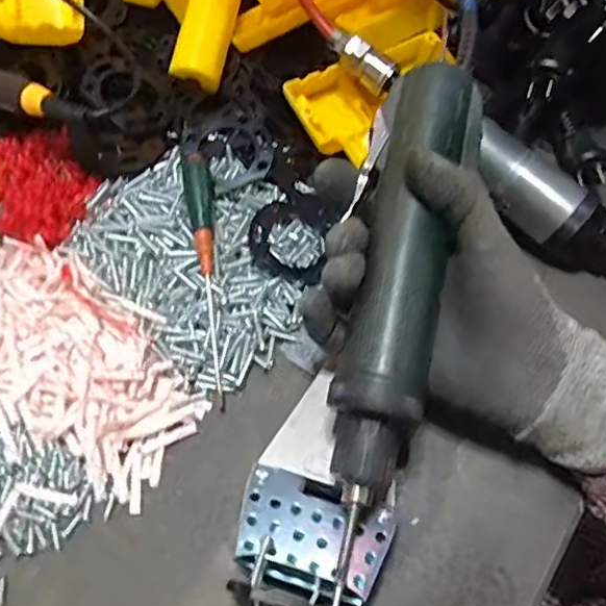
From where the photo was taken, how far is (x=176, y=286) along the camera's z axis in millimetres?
356

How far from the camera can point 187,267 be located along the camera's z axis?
361 mm

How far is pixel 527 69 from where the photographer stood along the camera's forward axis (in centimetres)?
40.2

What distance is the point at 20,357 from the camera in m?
0.327

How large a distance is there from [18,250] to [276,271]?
0.495ft

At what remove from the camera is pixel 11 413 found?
0.320 meters

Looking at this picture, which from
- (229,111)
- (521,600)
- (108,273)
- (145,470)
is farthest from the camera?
(229,111)

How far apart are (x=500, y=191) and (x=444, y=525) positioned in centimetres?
19.3

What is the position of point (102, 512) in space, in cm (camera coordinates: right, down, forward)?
(-10.1, 10.5, 31.4)

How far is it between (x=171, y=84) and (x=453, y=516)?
0.315 metres

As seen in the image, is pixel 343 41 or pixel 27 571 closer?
pixel 27 571

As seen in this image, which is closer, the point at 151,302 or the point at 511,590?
the point at 511,590

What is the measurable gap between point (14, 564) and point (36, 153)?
0.228m

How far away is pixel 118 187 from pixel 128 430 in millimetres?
149

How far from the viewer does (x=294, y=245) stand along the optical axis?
381 millimetres

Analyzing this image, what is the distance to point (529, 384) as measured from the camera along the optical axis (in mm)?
285

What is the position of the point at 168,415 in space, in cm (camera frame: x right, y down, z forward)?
(-7.3, 6.1, 33.6)

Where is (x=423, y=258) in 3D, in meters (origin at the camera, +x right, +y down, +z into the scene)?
(0.057, -0.021, 0.291)

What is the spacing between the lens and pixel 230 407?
0.343 m

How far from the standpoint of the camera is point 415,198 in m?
0.292

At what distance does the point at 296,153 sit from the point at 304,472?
0.707ft

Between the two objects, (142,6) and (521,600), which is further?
(142,6)

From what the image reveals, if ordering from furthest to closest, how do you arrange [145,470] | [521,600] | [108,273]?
[108,273] → [145,470] → [521,600]
